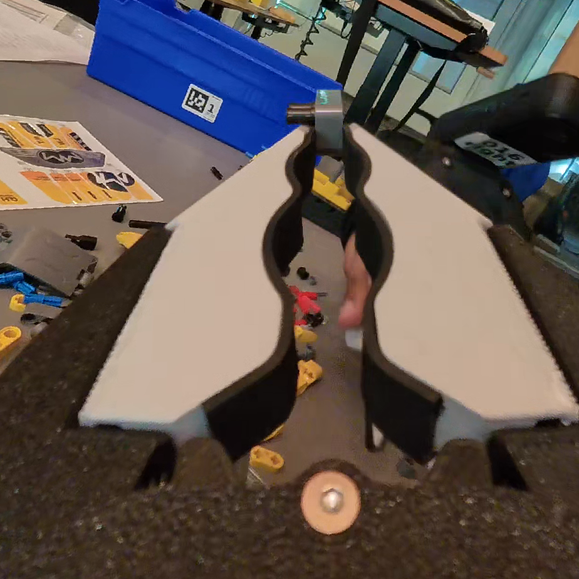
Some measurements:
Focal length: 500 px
Of the spot at (52, 433) and the spot at (278, 435), the more remote from the camera is the spot at (278, 435).
From the viewpoint, the spot at (206, 184) is farther than the spot at (138, 187) by approximately 6.1cm.
The spot at (494, 378) is at a depth of 7.1cm.
Of the spot at (521, 187) and the spot at (437, 402), the one sitting further away is the spot at (521, 187).
The actual distance between the spot at (278, 435) and the spot at (138, 187) is close to 22.9cm.
